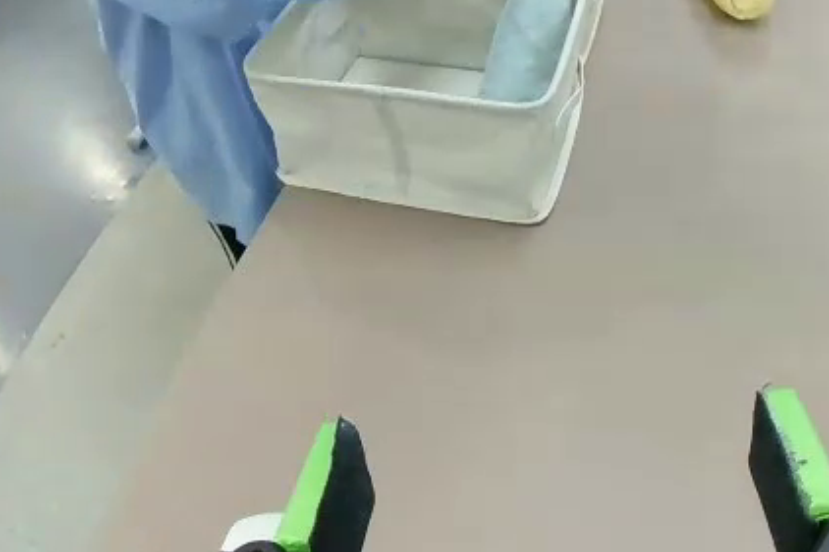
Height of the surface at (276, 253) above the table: 0 millimeters
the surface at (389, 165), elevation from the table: 52 millimeters
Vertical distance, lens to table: 495 millimeters
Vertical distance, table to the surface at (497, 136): 110 millimeters
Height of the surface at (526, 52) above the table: 114 millimeters
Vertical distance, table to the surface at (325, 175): 24 millimeters
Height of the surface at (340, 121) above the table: 99 millimeters
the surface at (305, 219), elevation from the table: 0 millimeters
